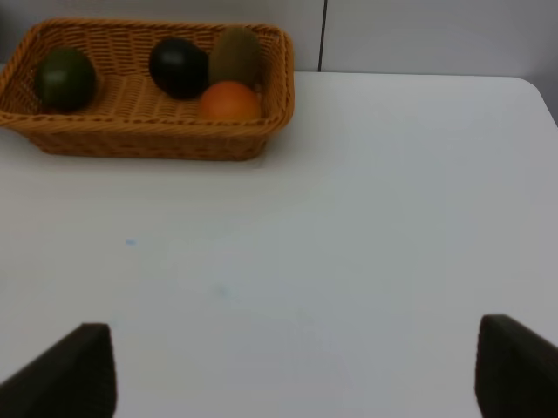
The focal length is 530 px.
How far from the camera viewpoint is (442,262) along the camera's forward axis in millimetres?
484

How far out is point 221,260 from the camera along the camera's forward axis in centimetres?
47.5

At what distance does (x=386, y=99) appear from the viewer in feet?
2.169

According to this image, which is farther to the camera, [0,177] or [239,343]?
[0,177]

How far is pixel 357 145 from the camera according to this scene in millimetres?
597

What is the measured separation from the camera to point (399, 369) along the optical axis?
40.8cm

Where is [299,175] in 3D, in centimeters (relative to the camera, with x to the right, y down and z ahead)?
(2.0, -3.7, 55.8)

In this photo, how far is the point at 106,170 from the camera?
0.549 metres

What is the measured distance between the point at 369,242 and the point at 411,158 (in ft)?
0.449

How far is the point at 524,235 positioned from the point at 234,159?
29.7cm

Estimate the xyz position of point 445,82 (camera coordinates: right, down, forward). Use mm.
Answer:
(213, -167, 694)

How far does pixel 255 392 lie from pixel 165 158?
10.85 inches

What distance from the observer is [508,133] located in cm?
62.3

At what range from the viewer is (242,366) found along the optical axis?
1.328 feet

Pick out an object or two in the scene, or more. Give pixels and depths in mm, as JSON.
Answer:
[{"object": "tan basket", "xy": [148, 139], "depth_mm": 532}]

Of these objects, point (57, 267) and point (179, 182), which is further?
point (179, 182)

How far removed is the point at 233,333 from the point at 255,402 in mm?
60

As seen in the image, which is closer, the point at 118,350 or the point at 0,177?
the point at 118,350
